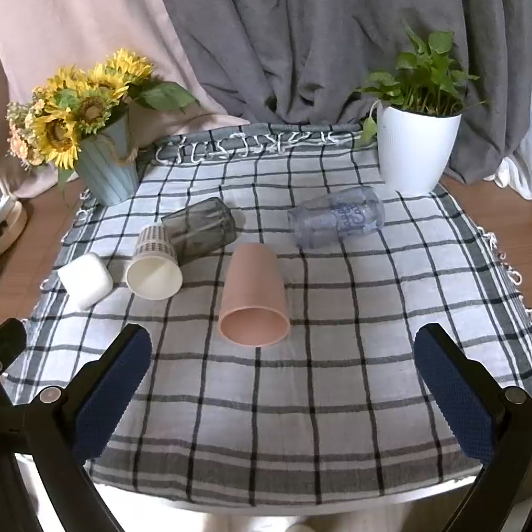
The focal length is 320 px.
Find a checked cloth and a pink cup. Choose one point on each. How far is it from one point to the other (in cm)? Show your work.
Checked cloth: pixel (330, 414), depth ≈ 28.8 cm
Pink cup: pixel (257, 286), depth ≈ 33.2 cm
Offset in the image plane ≈ 14.8 cm
Depth offset = 33.2 − 28.8 = 4.4 cm
Straight-line distance = √(offset in the image plane² + depth offset²) = √(14.8² + 4.4²) = 15.4 cm
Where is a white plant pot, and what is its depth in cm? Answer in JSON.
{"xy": [414, 144], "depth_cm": 45.1}
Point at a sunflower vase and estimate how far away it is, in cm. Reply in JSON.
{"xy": [103, 166], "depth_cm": 50.7}
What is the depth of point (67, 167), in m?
0.410
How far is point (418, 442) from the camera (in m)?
0.251
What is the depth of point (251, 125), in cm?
65.1
